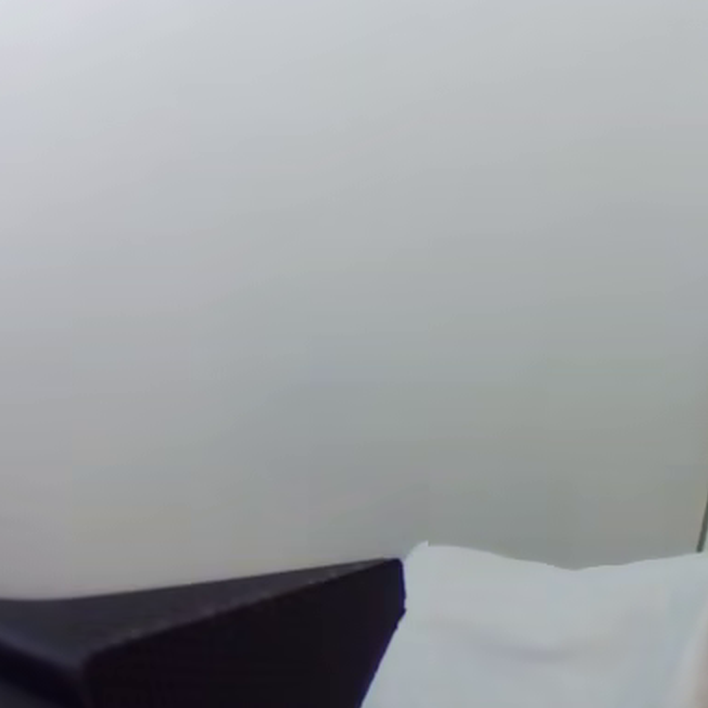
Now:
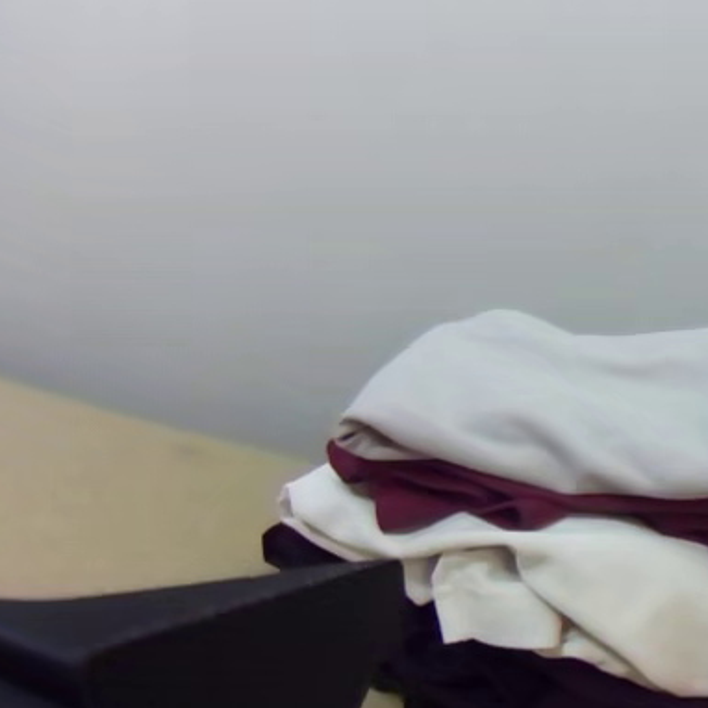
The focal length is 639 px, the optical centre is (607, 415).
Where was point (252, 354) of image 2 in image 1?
[235, 554]
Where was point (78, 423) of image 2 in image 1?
hidden
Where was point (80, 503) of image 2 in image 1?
out of view
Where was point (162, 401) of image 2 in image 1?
hidden
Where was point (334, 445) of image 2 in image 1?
out of view
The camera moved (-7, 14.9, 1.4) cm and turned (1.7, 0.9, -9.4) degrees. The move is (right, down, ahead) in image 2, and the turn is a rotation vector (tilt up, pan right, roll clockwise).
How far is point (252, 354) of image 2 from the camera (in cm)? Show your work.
Same point in image 1: (235, 554)
Lens distortion: too large to triangulate
Estimated depth ~ 52.7 cm
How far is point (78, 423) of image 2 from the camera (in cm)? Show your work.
Same point in image 1: hidden, so can't triangulate
Estimated depth ~ 38.8 cm
